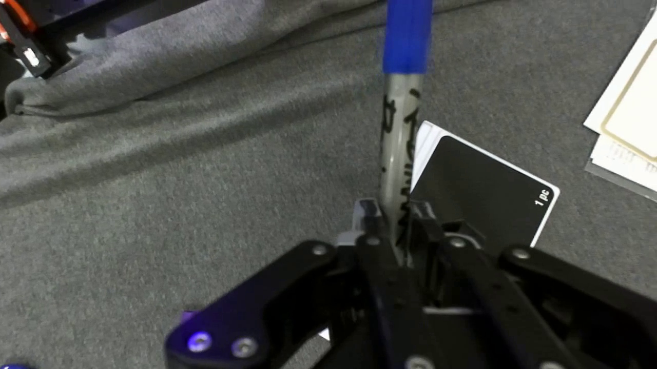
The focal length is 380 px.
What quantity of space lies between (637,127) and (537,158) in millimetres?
90

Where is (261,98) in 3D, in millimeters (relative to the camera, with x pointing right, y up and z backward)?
(-60, 79, -336)

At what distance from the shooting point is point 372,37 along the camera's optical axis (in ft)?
1.133

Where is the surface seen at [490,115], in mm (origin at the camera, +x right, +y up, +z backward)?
(143, 63, -332)

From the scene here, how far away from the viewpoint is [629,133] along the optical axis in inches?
12.83

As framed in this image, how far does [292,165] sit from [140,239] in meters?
0.142

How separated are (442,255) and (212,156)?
0.818 ft

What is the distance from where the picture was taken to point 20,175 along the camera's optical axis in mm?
325

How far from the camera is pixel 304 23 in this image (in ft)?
1.069

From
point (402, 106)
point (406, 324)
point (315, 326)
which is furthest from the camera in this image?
point (402, 106)

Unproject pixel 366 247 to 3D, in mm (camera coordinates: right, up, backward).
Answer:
(12, -20, -122)

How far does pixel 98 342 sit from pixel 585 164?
1.423 feet

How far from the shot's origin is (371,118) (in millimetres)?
332

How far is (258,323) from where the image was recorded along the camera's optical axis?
88 millimetres

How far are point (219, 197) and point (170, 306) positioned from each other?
9.7 cm

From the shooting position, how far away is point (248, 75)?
1.117ft

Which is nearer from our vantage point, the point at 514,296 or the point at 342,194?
the point at 514,296

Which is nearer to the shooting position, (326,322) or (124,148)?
(326,322)

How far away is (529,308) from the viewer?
8.9cm

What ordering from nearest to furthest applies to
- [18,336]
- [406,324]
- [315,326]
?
[406,324] → [315,326] → [18,336]

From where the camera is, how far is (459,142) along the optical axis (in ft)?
1.028

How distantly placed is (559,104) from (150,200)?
0.367m

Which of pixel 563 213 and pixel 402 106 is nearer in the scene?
pixel 402 106
